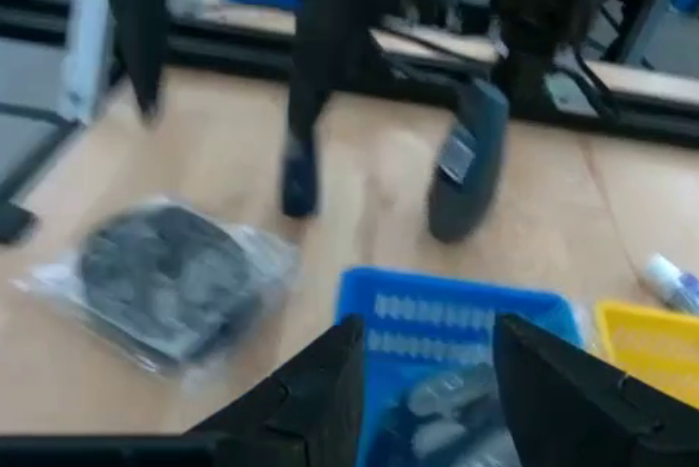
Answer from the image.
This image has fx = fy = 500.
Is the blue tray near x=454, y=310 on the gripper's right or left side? The blue tray near x=454, y=310? right.
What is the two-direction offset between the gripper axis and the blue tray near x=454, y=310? Move the gripper 1.0 in right and 2.4 in down.
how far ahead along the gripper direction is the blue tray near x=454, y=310 4.9 in ahead.
